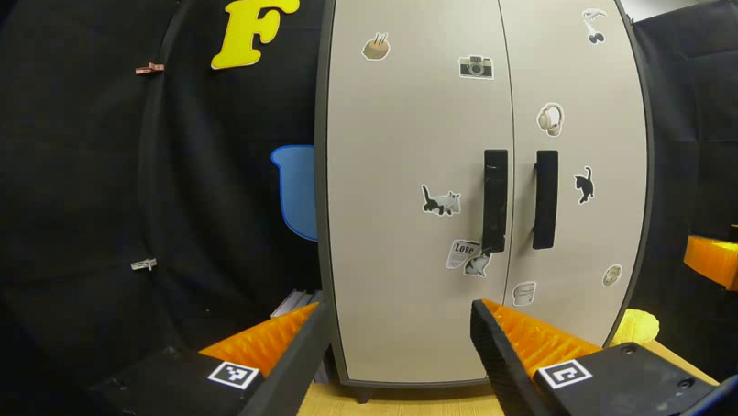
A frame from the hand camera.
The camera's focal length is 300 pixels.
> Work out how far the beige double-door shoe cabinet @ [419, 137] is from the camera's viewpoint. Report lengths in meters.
Approx. 0.352 meters
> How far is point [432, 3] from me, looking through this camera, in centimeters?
Approx. 31.3 centimeters
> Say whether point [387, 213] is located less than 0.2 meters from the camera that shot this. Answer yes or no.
No
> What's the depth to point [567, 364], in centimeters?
Approx. 6.9 centimeters
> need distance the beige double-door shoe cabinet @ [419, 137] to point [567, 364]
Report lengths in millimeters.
Approx. 327 millimeters
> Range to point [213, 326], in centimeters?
Approx. 86.8 centimeters
